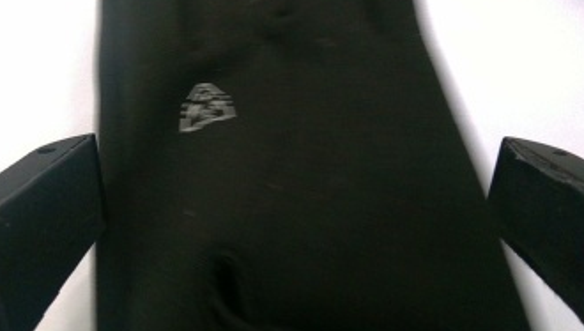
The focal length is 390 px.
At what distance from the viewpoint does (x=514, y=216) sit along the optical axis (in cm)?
7.3

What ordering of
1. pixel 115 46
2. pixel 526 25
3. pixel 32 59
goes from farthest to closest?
pixel 526 25 > pixel 32 59 > pixel 115 46

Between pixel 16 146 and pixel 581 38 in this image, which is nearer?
pixel 16 146

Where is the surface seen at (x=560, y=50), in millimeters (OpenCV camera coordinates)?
(103, -44, 152)

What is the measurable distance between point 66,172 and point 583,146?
0.524 feet

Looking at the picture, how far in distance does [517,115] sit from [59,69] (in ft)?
0.54

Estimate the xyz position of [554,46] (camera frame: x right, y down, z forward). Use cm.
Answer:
(10.1, -4.6, 15.2)

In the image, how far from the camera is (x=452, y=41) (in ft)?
0.49

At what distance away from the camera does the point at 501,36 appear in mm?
152

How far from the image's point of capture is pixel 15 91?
129 millimetres

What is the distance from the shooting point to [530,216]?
0.228ft

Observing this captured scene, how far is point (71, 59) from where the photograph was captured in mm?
135

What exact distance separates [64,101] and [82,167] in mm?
74

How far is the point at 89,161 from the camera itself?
0.07 metres

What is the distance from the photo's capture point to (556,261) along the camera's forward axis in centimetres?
6.5

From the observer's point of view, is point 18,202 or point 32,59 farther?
point 32,59
